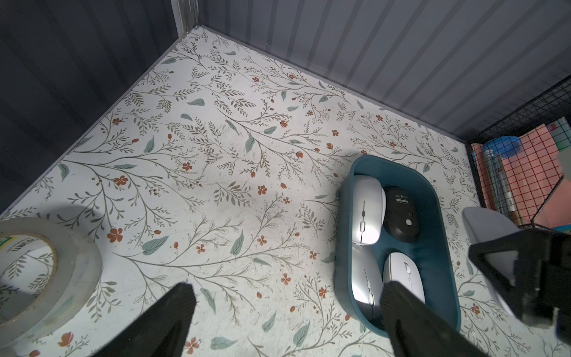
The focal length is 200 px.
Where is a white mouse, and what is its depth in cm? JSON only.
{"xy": [369, 197], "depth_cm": 32.0}
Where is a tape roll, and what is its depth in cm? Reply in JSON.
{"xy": [66, 293], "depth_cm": 19.9}
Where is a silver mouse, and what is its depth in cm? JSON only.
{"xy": [365, 272], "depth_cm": 29.5}
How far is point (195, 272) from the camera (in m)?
0.268
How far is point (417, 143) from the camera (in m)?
0.490
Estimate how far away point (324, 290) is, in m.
0.297
